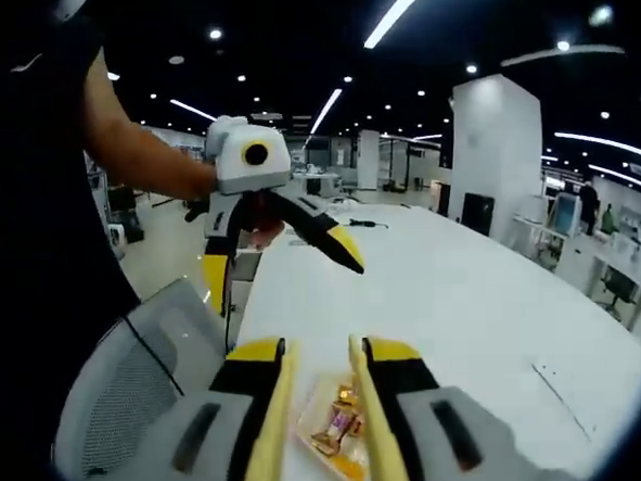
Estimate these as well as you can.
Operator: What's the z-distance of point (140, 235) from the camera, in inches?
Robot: 122.3 in
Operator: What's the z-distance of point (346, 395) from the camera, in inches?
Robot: 10.9 in
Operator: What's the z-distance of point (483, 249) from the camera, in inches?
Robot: 35.2 in
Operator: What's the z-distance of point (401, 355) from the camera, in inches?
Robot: 3.3 in
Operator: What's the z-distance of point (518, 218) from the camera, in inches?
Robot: 73.2 in
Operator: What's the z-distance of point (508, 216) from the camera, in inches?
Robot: 82.0 in
